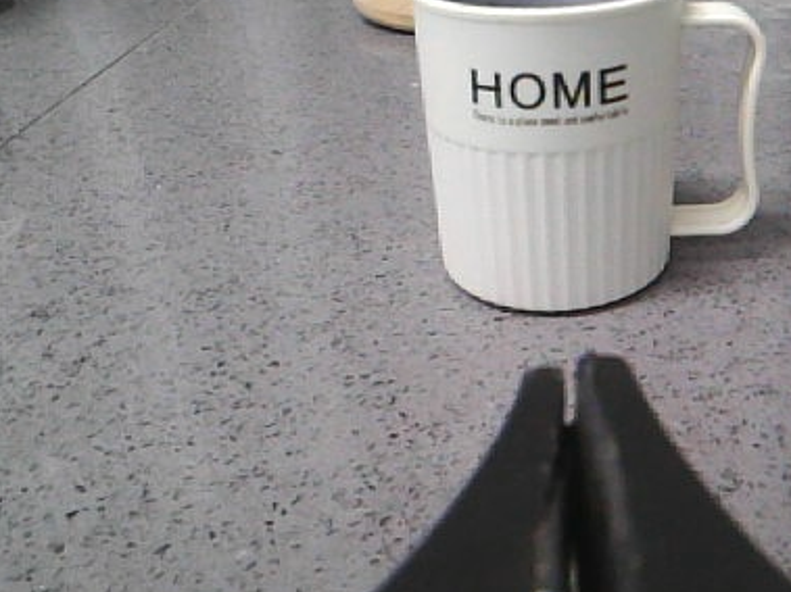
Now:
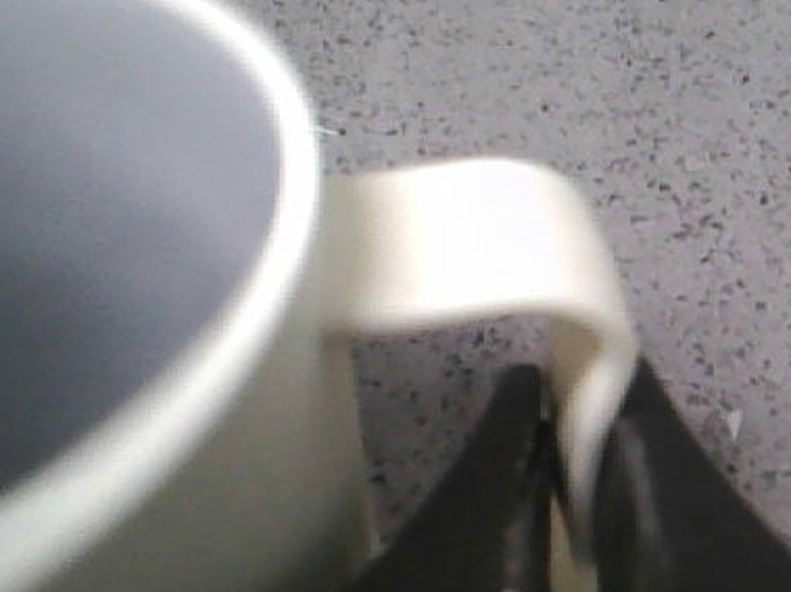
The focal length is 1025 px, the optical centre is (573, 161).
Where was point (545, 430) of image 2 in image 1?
on the gripper
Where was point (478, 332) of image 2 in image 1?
[726, 182]
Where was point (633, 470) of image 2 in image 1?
on the gripper
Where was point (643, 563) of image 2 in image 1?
on the gripper
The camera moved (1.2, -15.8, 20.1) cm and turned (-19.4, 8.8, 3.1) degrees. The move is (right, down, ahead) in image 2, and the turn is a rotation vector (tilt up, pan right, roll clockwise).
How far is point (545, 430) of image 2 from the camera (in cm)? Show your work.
In image 1: it moves with the camera, so can't triangulate
Estimated depth: about 9.9 cm
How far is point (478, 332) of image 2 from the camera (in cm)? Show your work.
In image 1: (726, 182)
Lens distortion: small
Corrected for the turn = (726, 182) rotated by (19.4, -8.8, -3.1) degrees = (561, -180)
Parallax in y = -180 - 332 = -512 px
Pixels from centre = -180 - 161 = -341 px
Depth = (focal length * move down - pixels from centre * move ahead) / parallax = (1025 * (-15.8) - (-341) * 20.1) / (-512) = (-16195 - (-6854.1)) / (-512) = -9340.9 / (-512) = 18.2 cm
